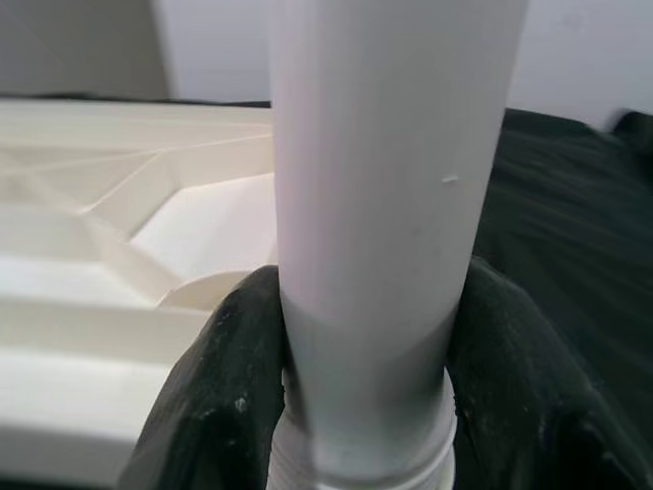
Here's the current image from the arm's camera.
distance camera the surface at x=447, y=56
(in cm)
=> 5.5 cm
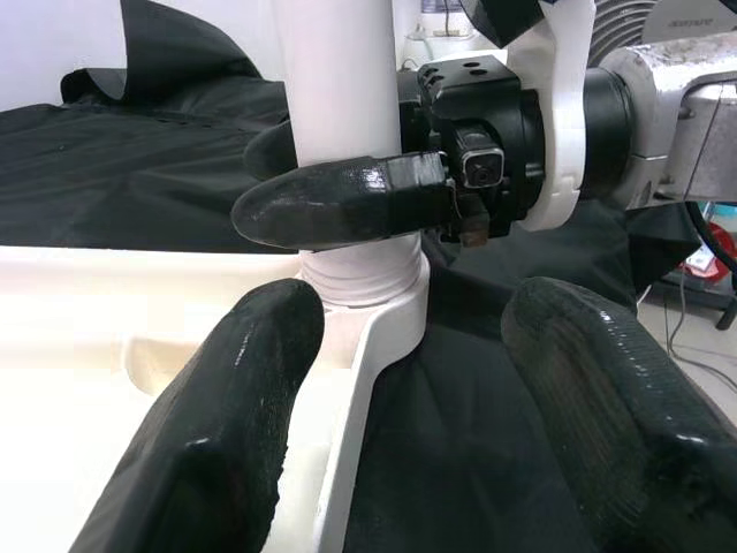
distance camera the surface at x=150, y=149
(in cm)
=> 37.5 cm
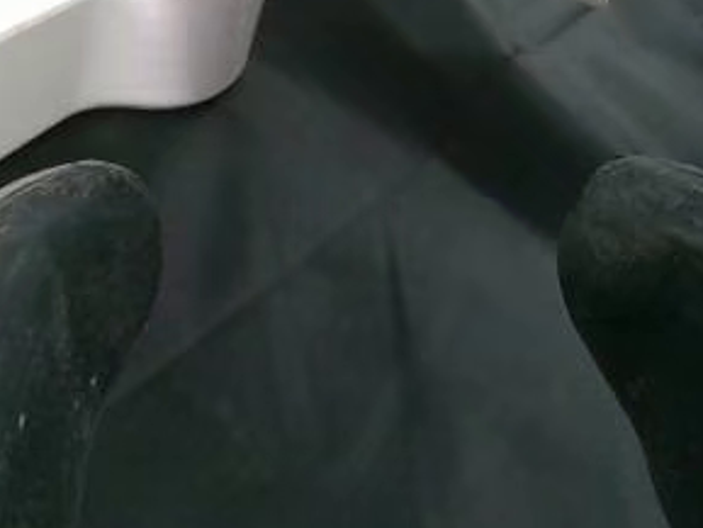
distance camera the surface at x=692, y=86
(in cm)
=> 30.3 cm
